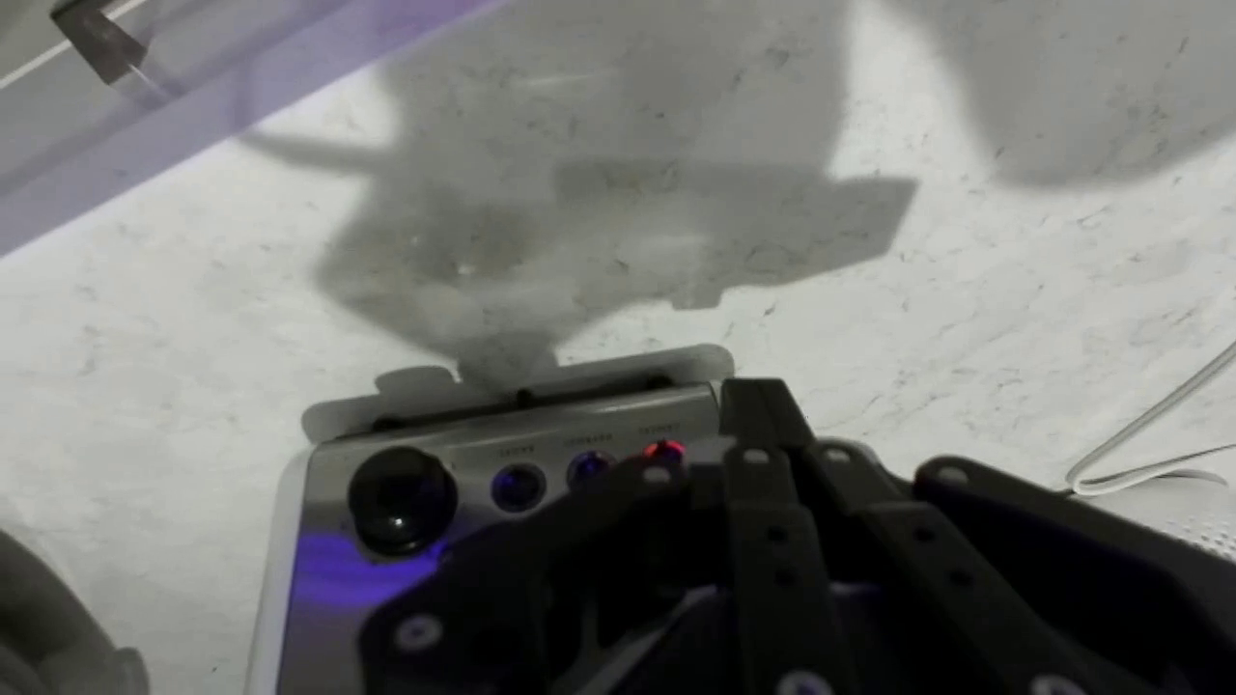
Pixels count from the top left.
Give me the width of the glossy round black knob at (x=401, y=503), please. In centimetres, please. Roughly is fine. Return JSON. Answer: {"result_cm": 3}
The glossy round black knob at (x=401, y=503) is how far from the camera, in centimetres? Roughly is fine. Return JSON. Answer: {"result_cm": 19}
